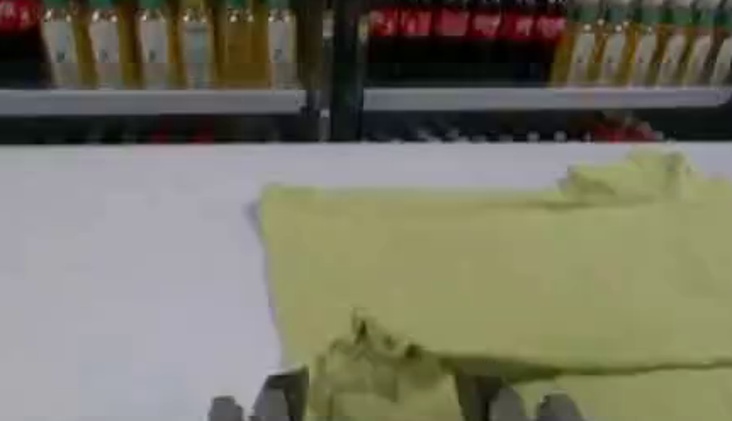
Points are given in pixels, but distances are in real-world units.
measured distance point 94,224 to point 316,190: 0.170 metres.
range the shirt at 588,294 to point 343,138: 0.705 metres.
Euclidean point 308,211–point 656,44: 1.112 metres.
more remote of the shirt at 588,294 and point 656,44: Point 656,44.
which farther point 102,275 or point 343,138: Point 343,138.
point 216,111 depth (from camera): 1.011 metres.
closest to lens, point 316,190 or point 94,224: Point 94,224.
point 216,111–point 102,275 distance: 0.729 metres.
